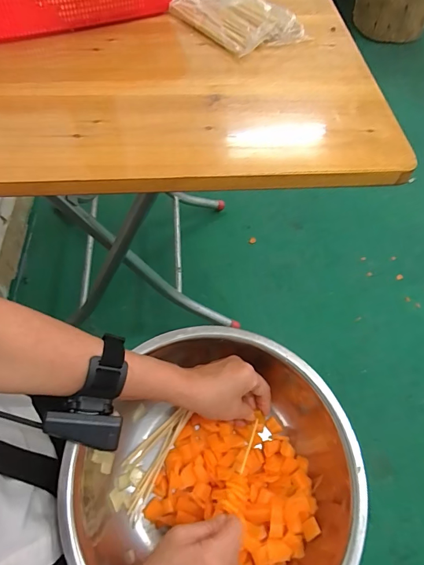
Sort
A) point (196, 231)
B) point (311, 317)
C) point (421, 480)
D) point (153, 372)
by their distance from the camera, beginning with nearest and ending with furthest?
point (153, 372) < point (421, 480) < point (311, 317) < point (196, 231)

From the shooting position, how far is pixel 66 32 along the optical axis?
49.5cm

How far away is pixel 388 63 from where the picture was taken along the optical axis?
1.839 meters

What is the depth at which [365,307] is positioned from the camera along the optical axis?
1.121 metres

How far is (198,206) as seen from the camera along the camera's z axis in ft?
4.091

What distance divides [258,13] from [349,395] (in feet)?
2.940

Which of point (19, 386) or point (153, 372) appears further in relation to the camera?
point (153, 372)

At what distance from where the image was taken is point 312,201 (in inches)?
51.90

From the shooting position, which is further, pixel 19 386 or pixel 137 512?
pixel 137 512

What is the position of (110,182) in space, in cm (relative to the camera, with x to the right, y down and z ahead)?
(-9.9, -9.8, 35.8)

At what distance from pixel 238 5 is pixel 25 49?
11.24 inches

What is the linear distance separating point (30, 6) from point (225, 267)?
83.2 cm

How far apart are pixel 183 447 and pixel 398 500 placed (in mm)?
705

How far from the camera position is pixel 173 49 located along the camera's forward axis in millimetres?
483

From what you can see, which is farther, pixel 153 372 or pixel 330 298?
pixel 330 298

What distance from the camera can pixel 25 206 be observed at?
1119 millimetres

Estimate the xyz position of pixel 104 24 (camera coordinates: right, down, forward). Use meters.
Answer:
(-0.149, -0.358, 0.505)

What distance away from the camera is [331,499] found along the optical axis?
16.84 inches

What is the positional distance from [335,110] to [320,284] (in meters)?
0.776

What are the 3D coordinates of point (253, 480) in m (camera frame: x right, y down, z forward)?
(0.046, 0.226, 0.436)

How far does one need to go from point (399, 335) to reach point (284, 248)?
41.2 centimetres

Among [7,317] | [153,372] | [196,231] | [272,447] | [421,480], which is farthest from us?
[196,231]

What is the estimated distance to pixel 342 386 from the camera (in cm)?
103.0
